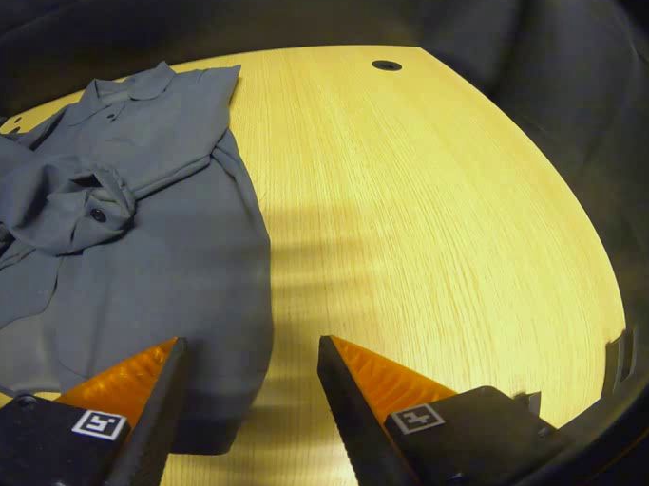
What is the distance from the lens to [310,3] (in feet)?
1.30

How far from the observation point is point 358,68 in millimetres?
440

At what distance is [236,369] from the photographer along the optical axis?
17.8 centimetres

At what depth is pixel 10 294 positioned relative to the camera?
0.593 ft

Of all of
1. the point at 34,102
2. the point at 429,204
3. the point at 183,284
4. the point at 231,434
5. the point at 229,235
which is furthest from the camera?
the point at 34,102

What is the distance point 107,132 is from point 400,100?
0.42 metres

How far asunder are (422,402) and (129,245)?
10.02 inches

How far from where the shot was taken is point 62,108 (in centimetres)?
38.7

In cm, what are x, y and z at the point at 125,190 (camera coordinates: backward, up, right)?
(-24.9, 5.7, -19.4)

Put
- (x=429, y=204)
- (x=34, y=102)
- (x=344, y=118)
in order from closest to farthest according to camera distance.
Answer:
(x=429, y=204)
(x=344, y=118)
(x=34, y=102)

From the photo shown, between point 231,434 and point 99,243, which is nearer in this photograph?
point 231,434

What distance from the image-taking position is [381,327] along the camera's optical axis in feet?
0.67

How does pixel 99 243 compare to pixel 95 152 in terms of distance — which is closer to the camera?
pixel 99 243

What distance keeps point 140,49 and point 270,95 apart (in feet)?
1.10

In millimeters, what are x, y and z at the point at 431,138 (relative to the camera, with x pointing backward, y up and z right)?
(-329, 134, 135)

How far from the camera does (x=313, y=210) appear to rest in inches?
10.39

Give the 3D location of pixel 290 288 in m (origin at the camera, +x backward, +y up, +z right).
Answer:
(-0.220, -0.038, -0.024)

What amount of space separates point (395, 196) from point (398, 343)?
0.15m

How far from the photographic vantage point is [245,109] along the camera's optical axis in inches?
14.23

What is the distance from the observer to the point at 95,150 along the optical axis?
0.29m

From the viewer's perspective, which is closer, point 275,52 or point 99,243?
point 99,243

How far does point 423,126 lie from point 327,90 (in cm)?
15.4

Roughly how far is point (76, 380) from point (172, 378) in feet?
0.45
